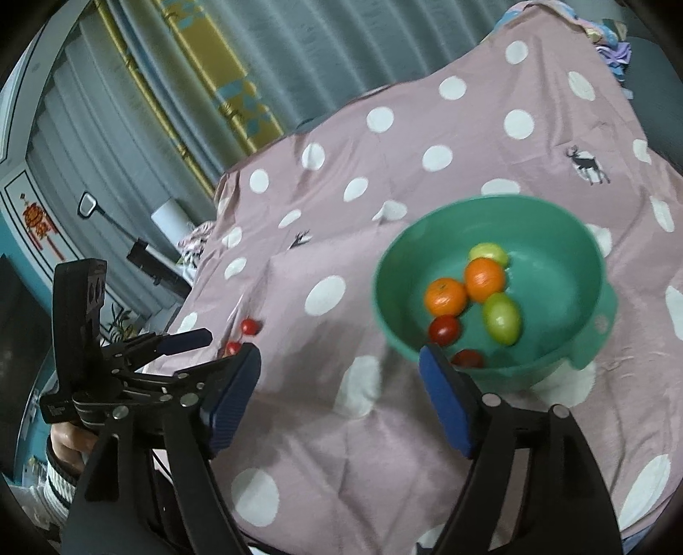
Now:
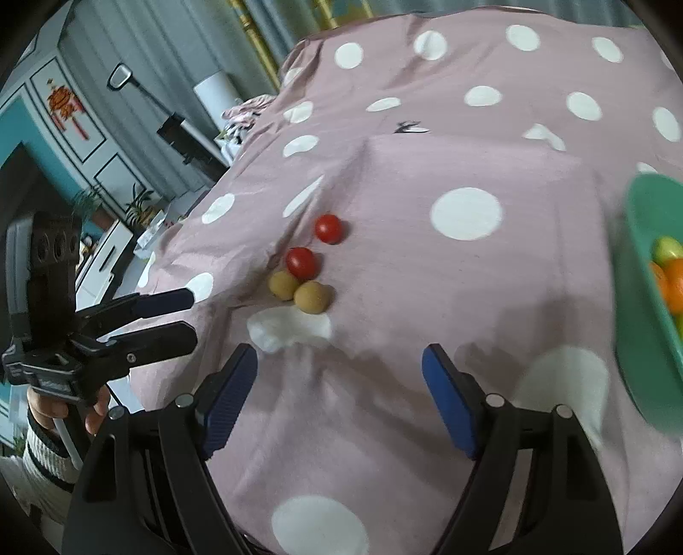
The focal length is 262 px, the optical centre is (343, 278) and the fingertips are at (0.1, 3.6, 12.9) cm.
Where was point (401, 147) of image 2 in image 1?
[289, 260]
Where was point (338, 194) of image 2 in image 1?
[253, 303]
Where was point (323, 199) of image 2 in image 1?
[244, 309]
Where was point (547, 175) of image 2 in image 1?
[377, 247]
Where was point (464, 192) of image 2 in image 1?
[325, 281]
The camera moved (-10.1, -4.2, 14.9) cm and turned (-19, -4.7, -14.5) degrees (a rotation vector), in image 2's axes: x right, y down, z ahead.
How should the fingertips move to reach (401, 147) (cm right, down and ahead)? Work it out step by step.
In image 1: (289, 260)
Lens distortion: too large to triangulate
Estimated depth: about 28.3 cm
Right of the camera: about 7.0 cm
Down from the camera: about -15.8 cm
From the fingertips = (right, down, depth) - fingertips = (7.0, -15.8, 28.3) - (0.1, 3.6, 12.9) = (6.9, -19.4, 15.4) cm
Would closing now pinch that exact spot? no
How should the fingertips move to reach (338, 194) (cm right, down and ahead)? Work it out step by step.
In image 1: (253, 303)
Lens distortion: too large to triangulate
Estimated depth: about 27.7 cm
Right of the camera: about -0.5 cm
Down from the camera: about -9.2 cm
From the fingertips = (right, down, depth) - fingertips = (-0.5, -9.2, 27.7) - (0.1, 3.6, 12.9) = (-0.6, -12.8, 14.8) cm
Would closing now pinch that exact spot? no
